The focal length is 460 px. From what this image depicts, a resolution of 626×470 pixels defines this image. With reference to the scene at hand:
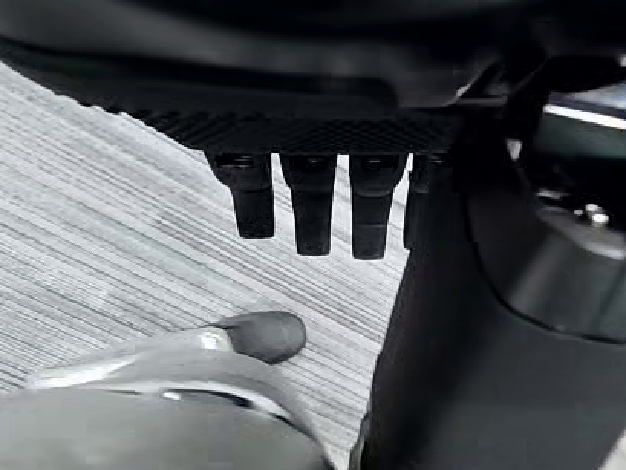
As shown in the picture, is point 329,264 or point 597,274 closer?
point 597,274

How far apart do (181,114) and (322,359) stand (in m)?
0.54

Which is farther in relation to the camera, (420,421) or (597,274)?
(420,421)

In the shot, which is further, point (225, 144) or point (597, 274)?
point (225, 144)

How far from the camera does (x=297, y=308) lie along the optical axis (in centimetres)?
58.3

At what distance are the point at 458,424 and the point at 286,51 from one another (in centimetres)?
5.4

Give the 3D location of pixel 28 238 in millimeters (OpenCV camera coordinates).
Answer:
(-313, 3, 547)

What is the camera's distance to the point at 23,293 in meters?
0.54

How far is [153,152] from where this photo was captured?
589mm

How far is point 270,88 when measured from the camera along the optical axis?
5.5cm

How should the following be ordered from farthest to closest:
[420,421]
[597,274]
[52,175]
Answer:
[52,175], [420,421], [597,274]

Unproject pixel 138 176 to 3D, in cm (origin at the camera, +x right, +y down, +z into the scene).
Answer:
(-20.7, -7.0, 58.0)

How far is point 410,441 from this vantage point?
0.07m

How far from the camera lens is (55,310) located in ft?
1.77

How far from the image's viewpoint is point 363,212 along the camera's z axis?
0.15 meters

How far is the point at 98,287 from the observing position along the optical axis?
0.55 metres

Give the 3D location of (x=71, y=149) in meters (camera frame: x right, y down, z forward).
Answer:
(-0.279, -0.100, 0.570)

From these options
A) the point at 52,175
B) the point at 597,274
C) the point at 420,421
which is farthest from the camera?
the point at 52,175

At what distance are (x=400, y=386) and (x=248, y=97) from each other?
4.7 cm

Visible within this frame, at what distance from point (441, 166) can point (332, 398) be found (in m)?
0.56

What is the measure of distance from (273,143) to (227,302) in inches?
20.18

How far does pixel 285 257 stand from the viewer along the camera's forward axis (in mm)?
595

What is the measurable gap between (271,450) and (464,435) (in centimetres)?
5.2
